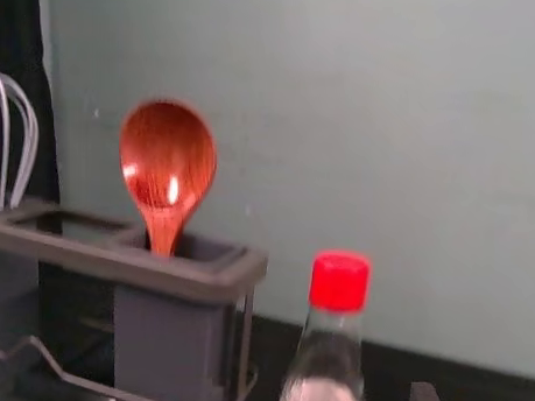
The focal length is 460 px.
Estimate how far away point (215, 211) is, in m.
0.86
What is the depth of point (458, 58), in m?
0.69
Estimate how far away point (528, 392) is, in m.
0.45
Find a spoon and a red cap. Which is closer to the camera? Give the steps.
Spoon: at (168, 154), depth ≈ 27.5 cm
Red cap: at (339, 285), depth ≈ 22.2 cm
Comparison: 22.2 < 27.5
Answer: red cap
